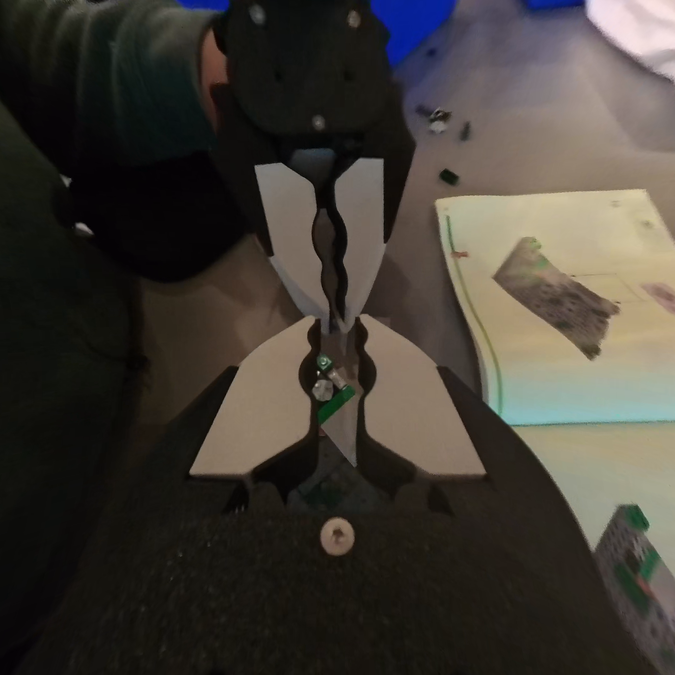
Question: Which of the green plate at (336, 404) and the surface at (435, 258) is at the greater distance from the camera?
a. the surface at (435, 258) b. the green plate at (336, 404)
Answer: a

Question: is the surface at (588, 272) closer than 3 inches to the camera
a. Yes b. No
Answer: b

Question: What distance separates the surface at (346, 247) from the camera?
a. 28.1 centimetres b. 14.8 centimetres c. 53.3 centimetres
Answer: b

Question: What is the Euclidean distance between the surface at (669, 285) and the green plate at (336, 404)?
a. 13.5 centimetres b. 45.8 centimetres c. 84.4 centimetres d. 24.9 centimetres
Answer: d

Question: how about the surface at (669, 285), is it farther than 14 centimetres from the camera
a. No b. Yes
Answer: b

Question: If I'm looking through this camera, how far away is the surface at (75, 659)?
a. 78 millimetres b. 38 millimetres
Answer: b

